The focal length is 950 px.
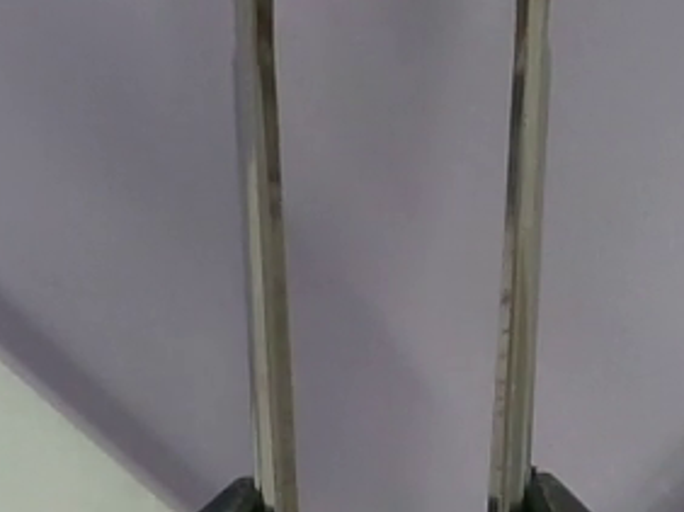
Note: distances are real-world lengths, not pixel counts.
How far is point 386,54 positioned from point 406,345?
5.8cm

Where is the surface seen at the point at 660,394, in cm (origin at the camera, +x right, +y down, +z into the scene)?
(6.7, 2.9, 19.3)

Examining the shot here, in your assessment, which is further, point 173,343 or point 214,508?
point 173,343

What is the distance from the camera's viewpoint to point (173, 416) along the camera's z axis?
0.657 ft

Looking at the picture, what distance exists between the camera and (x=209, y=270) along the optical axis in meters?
0.198

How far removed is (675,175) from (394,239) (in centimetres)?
5.8

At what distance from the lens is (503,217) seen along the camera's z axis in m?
0.193

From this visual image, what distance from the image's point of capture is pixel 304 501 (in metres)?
0.199

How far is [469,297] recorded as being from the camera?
19.4 cm

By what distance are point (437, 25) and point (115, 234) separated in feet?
0.252

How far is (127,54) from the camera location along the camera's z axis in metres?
0.197

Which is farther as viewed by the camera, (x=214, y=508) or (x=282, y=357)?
(x=282, y=357)

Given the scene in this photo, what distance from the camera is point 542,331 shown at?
0.194 meters

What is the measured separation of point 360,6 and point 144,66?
0.044m

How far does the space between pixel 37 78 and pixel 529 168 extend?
10.0 centimetres

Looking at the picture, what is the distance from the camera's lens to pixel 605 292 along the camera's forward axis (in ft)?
0.632

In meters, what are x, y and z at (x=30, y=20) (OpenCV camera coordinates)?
(-0.061, -0.046, 0.198)

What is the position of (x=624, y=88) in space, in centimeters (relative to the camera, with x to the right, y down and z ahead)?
(5.6, -3.3, 19.0)

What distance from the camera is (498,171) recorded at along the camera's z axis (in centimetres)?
19.3

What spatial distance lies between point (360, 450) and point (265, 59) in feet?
0.266

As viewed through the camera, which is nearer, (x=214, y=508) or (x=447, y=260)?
(x=214, y=508)
